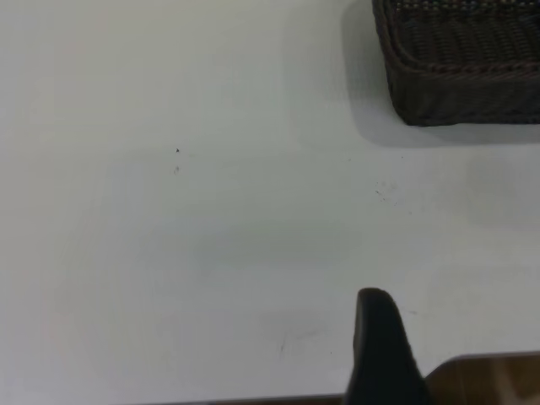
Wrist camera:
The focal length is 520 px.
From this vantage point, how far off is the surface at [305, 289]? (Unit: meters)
The surface at [305, 289] appears at a camera distance of 0.442 m.

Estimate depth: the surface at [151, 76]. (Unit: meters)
The range from the camera to the surface at [151, 76] is 0.543 m.

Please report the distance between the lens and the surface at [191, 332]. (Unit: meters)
The image puts the surface at [191, 332] at a depth of 0.425 m.

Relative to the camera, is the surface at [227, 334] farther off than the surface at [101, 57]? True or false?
False.

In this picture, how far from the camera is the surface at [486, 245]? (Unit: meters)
From the lens, the surface at [486, 245] is about 0.461 m away.

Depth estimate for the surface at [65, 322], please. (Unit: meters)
Relative to the camera, the surface at [65, 322] sits at a depth of 0.428 m.

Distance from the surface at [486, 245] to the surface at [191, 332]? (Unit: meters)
The Euclidean distance from the surface at [191, 332] to the surface at [486, 245] measures 0.267 m.

